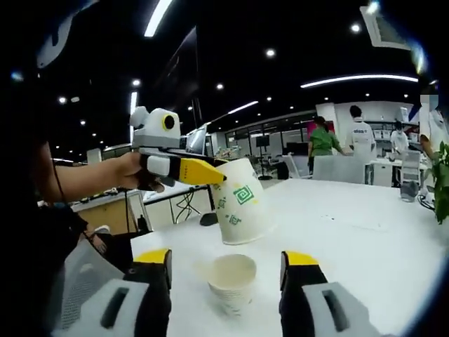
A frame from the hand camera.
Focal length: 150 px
How wide is the paper cup @ column 243, row 213, for grasping purposes? Measure in meters. Digits only.

0.055

how big is the paper cup @ column 243, row 213 lengthwise
Measure in meters. Digits only.

0.087

How far is the paper cup @ column 243, row 213 from me, looking through this camera? Measure in meters. Digits only.

0.149

